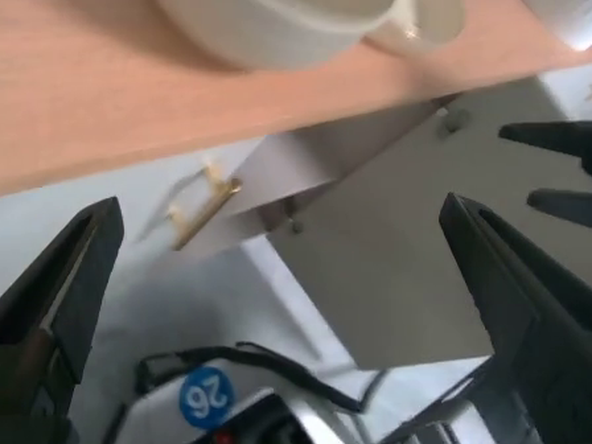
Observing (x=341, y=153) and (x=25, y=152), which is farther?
(x=341, y=153)

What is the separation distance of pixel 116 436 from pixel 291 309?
598 mm

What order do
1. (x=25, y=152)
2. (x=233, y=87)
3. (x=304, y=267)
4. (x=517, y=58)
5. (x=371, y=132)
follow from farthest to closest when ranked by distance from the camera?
(x=304, y=267) > (x=371, y=132) > (x=517, y=58) > (x=233, y=87) > (x=25, y=152)

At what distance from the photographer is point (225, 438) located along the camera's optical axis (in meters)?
0.68

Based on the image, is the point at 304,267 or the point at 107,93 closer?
the point at 107,93

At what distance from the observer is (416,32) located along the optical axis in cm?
37.1

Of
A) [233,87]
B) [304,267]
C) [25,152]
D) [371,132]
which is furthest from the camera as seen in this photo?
[304,267]

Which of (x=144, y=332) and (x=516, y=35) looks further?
(x=144, y=332)

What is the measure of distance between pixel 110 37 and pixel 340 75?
0.524ft

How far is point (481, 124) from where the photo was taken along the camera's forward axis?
0.61 m

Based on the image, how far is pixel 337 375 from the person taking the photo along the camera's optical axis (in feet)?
3.78

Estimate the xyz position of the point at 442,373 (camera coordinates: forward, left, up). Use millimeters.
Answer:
(1304, -428, -451)

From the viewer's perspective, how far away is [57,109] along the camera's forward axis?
18.3 cm

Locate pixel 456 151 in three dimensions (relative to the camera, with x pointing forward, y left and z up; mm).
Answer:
(652, -231, 102)

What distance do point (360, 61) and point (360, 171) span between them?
0.46 metres

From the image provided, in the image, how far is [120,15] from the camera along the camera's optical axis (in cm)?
21.3

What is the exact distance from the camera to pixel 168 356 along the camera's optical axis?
0.70 metres

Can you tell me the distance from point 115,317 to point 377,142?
25.14 inches

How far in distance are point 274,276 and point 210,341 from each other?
0.25 m

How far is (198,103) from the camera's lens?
0.23 m

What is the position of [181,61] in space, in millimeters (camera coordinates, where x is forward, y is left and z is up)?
(227, 62, 86)

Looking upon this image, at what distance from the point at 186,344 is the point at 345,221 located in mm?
452

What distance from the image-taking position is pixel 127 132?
20.0 cm
